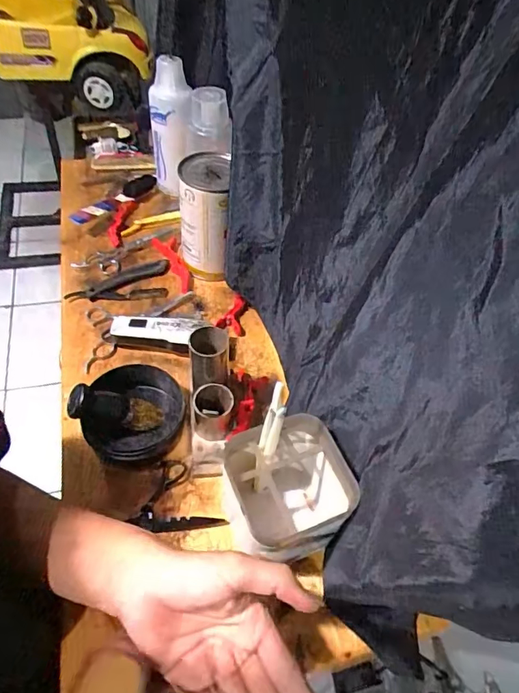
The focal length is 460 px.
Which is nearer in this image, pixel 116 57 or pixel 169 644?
pixel 169 644

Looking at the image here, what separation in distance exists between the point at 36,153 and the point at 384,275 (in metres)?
2.570

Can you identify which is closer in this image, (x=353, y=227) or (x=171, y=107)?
(x=353, y=227)

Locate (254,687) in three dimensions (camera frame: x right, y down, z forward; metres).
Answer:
(-0.003, 0.218, 0.296)

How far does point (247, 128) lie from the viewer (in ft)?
1.598

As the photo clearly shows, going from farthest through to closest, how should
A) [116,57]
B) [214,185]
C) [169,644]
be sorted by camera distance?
1. [116,57]
2. [214,185]
3. [169,644]

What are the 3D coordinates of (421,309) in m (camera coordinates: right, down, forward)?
(0.092, -0.021, 0.262)

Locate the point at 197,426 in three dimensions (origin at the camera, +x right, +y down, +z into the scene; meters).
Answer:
(-0.063, 0.082, 0.471)

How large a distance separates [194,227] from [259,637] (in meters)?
0.443

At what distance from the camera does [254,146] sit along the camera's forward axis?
0.490 meters

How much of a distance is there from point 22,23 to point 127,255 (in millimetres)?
1305

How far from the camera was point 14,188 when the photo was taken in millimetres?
2191

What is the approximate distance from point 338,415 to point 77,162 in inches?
25.65

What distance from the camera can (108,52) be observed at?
4.717 ft

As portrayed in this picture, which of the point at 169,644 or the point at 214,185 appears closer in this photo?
the point at 169,644

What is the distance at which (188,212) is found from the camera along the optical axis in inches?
22.10

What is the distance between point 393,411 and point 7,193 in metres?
2.376

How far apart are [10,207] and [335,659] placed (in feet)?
7.585

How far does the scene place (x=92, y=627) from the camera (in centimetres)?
35.6

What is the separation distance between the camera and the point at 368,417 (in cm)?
34.7

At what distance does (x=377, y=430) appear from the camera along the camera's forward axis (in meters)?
0.340

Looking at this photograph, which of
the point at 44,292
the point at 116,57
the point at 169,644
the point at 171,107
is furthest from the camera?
the point at 44,292

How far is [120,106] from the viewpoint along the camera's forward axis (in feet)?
5.199
